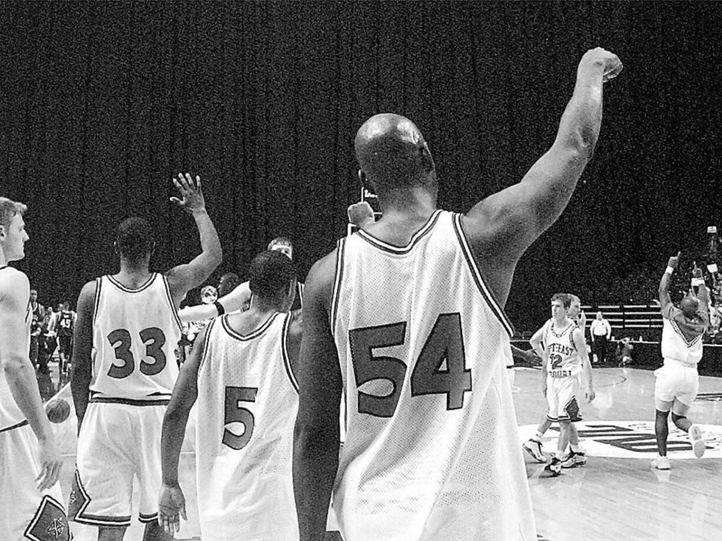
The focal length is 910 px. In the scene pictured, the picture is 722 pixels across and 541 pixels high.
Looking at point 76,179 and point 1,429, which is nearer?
point 1,429

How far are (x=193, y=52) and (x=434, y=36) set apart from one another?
240 inches

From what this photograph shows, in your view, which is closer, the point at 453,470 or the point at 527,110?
the point at 453,470

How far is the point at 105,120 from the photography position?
818 inches

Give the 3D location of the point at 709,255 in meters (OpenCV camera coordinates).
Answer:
(9.74, -0.43, 25.18)

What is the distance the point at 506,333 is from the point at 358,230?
445 mm

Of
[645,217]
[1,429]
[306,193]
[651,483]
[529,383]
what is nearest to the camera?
[1,429]

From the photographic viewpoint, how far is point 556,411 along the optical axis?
8121mm

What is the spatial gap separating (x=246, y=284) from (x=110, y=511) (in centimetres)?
118

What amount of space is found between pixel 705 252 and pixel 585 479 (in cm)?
2032

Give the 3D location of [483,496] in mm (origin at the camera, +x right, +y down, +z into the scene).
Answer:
(253, 466, 1865)

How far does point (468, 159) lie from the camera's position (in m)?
24.4

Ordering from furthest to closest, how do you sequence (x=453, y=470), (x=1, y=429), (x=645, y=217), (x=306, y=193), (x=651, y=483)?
1. (x=645, y=217)
2. (x=306, y=193)
3. (x=651, y=483)
4. (x=1, y=429)
5. (x=453, y=470)

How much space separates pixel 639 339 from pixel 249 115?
11.4 meters

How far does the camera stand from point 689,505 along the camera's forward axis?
22.3 ft

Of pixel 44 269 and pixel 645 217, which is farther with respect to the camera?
pixel 645 217

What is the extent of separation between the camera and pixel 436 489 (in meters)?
1.86

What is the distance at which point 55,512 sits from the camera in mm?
3637

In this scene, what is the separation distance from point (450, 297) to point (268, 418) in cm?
141

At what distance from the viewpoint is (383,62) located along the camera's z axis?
22.7 metres

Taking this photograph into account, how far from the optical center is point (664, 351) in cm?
835

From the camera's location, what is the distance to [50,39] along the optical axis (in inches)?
783

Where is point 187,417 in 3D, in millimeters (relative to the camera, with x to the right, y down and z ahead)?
(-623, 527, 3260)
